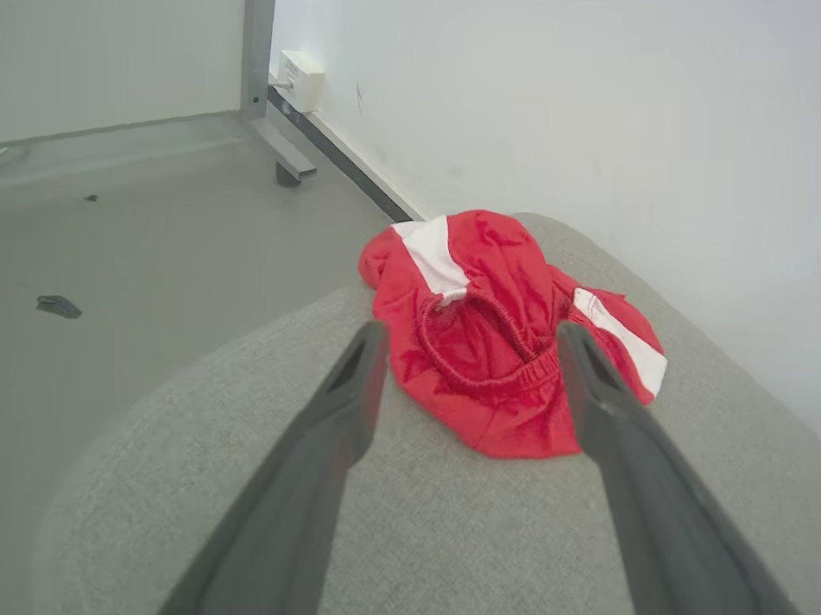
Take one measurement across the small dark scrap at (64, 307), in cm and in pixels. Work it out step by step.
Actual size: about 5.9 cm
Endpoints: (37, 299), (81, 312)
Size in the image = sqrt((81 - 37)^2 + (312 - 299)^2) = 46 px
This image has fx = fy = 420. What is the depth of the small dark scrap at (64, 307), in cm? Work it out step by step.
Depth = focal length * actual size / size in the image = 420 * 5.9 / 46 = 53.9 cm
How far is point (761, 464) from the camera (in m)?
0.331
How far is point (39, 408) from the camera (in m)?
0.441
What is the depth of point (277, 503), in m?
0.062
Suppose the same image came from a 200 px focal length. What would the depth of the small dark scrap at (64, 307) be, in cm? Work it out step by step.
Depth = focal length * actual size / size in the image = 200 * 5.9 / 46 = 25.7 cm
